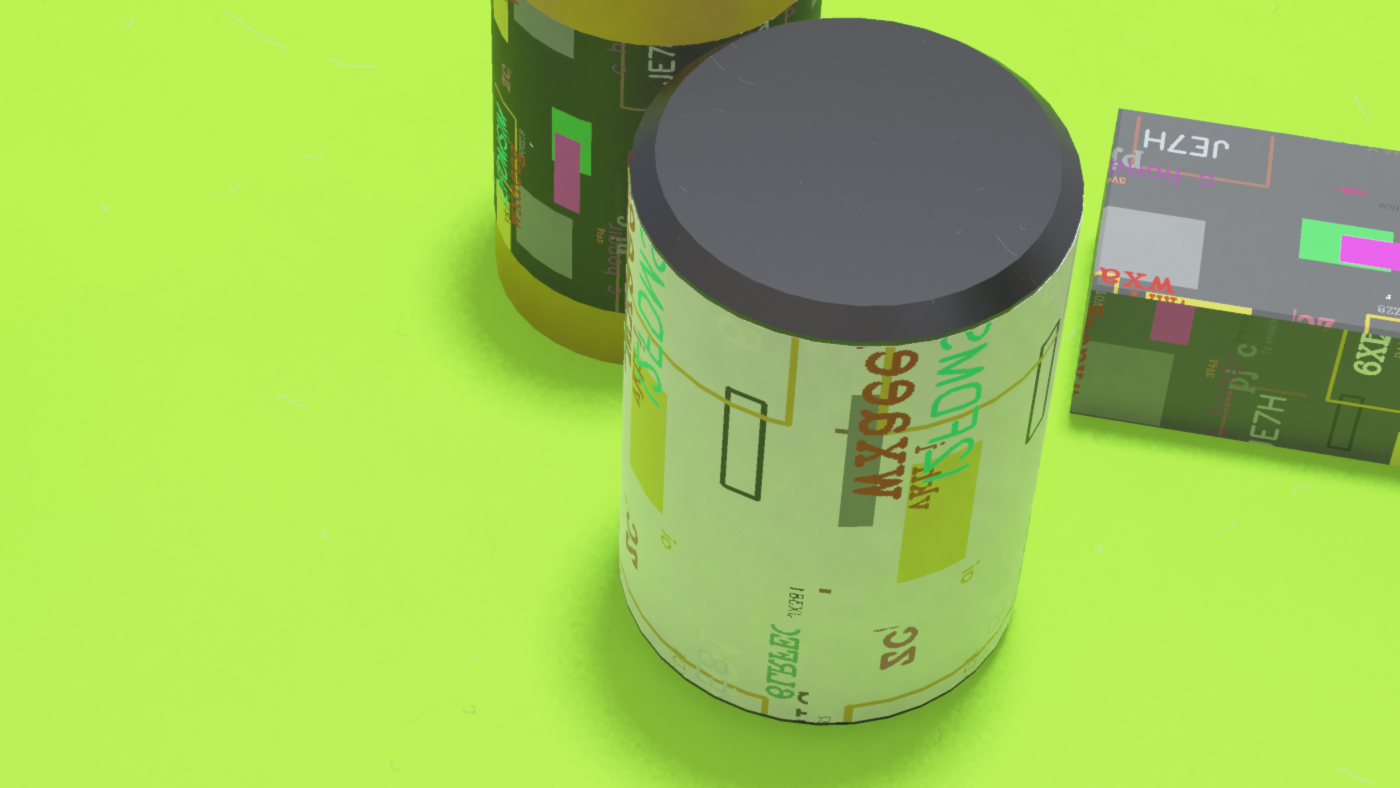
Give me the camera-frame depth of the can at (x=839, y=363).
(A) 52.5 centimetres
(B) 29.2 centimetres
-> (A)
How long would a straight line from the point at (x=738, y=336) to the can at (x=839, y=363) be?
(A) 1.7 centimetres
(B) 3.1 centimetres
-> (A)
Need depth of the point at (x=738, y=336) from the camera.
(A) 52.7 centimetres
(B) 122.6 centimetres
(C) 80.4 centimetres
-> (A)
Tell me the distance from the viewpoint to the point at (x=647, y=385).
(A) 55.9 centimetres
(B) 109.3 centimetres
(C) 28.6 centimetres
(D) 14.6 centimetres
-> (A)
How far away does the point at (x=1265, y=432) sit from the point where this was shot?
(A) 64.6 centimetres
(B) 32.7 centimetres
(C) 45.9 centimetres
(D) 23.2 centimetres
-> (A)
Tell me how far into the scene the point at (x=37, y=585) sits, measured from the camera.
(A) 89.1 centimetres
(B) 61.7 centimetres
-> (B)
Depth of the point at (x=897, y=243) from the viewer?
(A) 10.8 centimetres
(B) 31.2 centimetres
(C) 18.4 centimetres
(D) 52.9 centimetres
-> (D)
